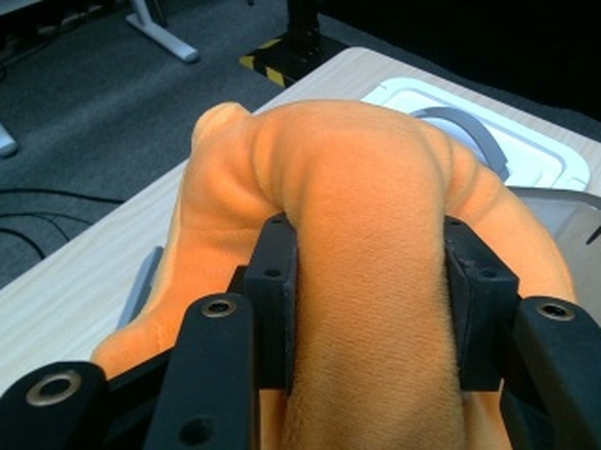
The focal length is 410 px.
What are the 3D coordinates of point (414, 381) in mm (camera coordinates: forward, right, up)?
(77, 22, -30)

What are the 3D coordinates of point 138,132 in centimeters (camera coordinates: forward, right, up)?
(148.3, -57.4, 33.0)

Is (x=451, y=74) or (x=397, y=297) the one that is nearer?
(x=397, y=297)

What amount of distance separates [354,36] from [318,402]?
6.209ft

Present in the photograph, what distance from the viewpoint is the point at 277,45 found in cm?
173.6

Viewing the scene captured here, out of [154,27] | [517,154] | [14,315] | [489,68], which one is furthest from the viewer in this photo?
[154,27]

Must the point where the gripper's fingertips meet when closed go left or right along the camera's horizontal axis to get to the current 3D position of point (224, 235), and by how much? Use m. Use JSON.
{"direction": "left", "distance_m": 0.042}

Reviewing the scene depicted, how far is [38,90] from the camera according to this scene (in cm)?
168.9

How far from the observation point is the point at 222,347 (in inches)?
2.46

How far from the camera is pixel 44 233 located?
1.24m

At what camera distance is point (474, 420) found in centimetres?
8.2

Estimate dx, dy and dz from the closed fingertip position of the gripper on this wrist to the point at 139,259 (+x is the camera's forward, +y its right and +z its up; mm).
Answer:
(251, -156, -23)

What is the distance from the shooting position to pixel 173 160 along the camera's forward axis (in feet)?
4.54

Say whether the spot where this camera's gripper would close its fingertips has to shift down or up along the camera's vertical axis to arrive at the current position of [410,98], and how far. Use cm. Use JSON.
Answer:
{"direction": "up", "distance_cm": 15.6}

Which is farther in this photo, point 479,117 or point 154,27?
point 154,27

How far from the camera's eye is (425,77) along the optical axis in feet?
1.62

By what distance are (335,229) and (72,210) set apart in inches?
54.68

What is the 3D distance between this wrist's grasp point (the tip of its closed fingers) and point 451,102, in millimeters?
406

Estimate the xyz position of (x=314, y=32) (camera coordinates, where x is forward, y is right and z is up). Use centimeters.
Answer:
(159.3, 5.7, 75.5)

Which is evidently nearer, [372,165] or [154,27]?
[372,165]

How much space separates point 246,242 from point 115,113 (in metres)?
1.63

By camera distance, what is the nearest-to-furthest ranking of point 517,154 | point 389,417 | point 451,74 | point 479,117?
point 389,417 < point 517,154 < point 479,117 < point 451,74

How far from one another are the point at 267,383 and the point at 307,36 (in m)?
1.69

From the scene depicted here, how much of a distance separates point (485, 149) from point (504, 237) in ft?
0.94

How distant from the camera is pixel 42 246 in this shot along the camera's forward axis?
47.65 inches

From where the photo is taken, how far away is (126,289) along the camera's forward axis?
1.136 ft

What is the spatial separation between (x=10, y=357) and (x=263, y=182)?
1.016 feet
